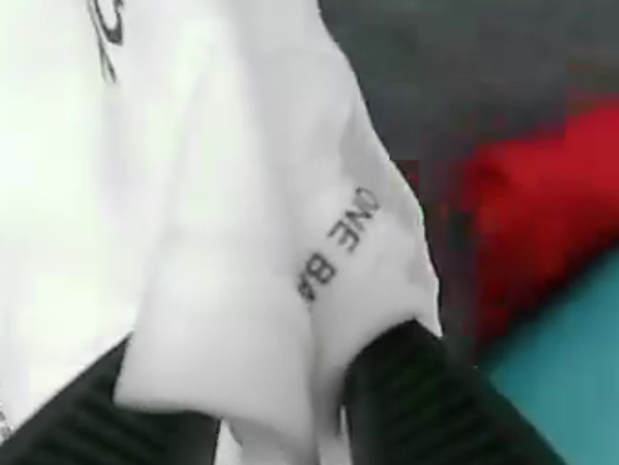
Prompt: How do the spot at pixel [608, 368] and the spot at pixel [94, 438] compare, which is closer to the camera?
[A] the spot at pixel [608, 368]
[B] the spot at pixel [94, 438]
Response: [B]

Prompt: How do the spot at pixel [377, 105] and the spot at pixel [153, 438] compare, which is closer to the camera?
[A] the spot at pixel [153, 438]
[B] the spot at pixel [377, 105]
Response: [A]

Prompt: How do the spot at pixel [406, 83] and the spot at pixel [70, 423] compare, which is closer to the camera?
[A] the spot at pixel [70, 423]
[B] the spot at pixel [406, 83]
Response: [A]

Prompt: If you stretched a string from the spot at pixel [608, 368] straight to the spot at pixel [406, 83], how long would it be?
[A] 1.6 in
[B] 2.5 in
[C] 4.1 in
Response: [C]

Prompt: I'm wondering how far the spot at pixel [377, 105] is from the spot at pixel [70, 423].
[A] 7.1 in
[B] 3.8 in
Response: [A]

Prompt: What's the z-distance of the spot at pixel [573, 212] from the camera?
[A] 16.4 in
[B] 3.0 in
[C] 5.3 in
[D] 9.3 in
Response: [D]

